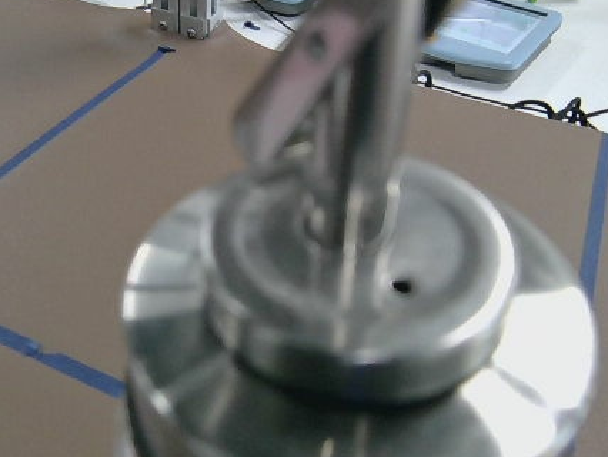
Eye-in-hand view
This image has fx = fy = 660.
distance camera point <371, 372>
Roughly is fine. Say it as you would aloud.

Eleven centimetres.

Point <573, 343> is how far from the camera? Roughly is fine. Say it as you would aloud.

Thirteen centimetres.

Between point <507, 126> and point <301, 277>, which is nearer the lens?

Point <301, 277>.

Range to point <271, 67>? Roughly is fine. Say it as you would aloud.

Eleven centimetres.

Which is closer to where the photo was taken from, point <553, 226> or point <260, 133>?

Point <260, 133>.

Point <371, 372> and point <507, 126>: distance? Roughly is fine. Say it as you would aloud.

Fifty centimetres.

